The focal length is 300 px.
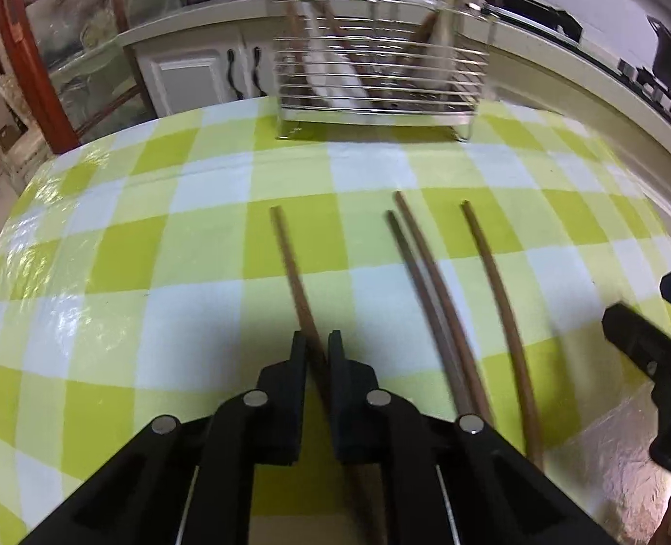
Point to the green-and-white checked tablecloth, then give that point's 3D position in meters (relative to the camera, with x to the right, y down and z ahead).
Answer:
(124,259), at (-0.134, -0.008, 0.156)

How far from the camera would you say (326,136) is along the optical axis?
219 millimetres

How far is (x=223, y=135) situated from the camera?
0.736 ft

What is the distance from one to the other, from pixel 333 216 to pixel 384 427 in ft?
0.41

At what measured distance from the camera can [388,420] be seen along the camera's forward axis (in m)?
0.07

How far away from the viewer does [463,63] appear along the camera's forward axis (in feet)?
0.54

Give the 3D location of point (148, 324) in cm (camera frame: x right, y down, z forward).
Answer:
(-9.8, 2.8, 13.4)

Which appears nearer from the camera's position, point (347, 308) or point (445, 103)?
point (347, 308)

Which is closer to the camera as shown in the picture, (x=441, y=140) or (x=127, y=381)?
(x=127, y=381)

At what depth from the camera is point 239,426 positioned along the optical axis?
6.7cm

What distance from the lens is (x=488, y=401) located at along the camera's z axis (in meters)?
0.12

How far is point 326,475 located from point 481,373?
8.3 centimetres

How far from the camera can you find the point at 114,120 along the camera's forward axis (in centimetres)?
70.0

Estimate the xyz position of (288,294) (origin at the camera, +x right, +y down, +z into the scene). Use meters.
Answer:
(-0.023, 0.011, 0.145)

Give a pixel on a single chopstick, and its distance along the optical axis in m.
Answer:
(493, 279), 0.150 m

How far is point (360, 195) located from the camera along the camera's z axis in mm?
183

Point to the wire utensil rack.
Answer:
(377, 78)

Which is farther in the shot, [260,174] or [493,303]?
[260,174]

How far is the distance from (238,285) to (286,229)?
42 millimetres

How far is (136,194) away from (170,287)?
10.2cm
